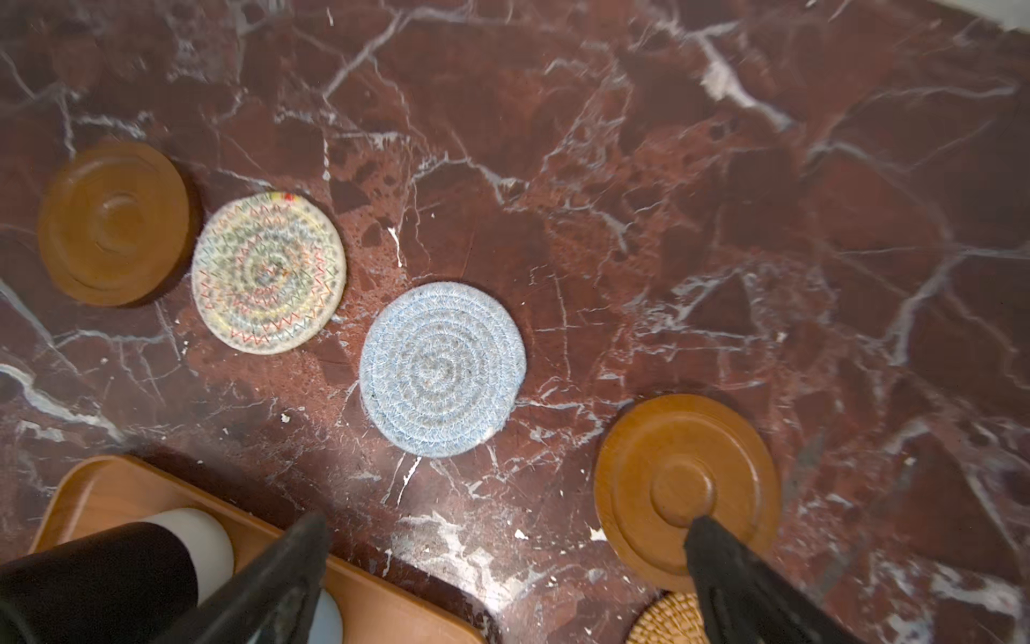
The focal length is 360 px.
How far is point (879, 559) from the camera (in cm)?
22.0
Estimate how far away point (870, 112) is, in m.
0.241
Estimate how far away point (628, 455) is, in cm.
22.4
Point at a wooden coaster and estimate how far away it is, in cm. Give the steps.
Position in the image: (684, 463)
Opposite edges: (605, 532), (762, 442)
Size in the image = √((762 - 605)² + (532 - 442)²) = 181 px
Actual size ≈ 10.8 cm
Distance from the camera = focal length × actual size / size in the image = 360 × 10.8 / 181 = 21.5 cm
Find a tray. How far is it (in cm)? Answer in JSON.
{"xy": [112, 490], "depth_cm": 24.4}
